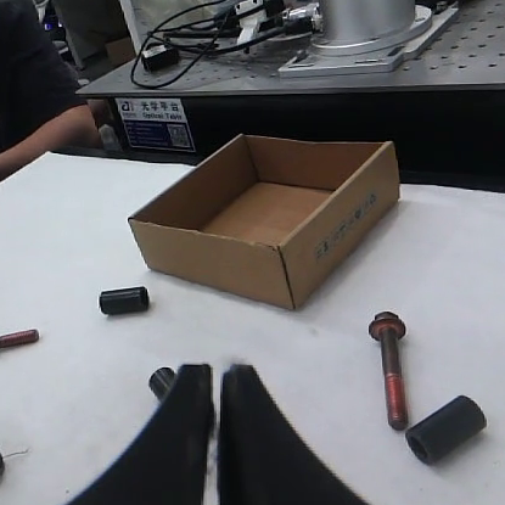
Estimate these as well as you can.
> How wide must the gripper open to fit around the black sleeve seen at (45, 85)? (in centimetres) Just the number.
8.3
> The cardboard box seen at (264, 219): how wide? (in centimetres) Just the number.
17.9
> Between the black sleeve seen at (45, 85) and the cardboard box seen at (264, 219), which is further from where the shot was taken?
black sleeve
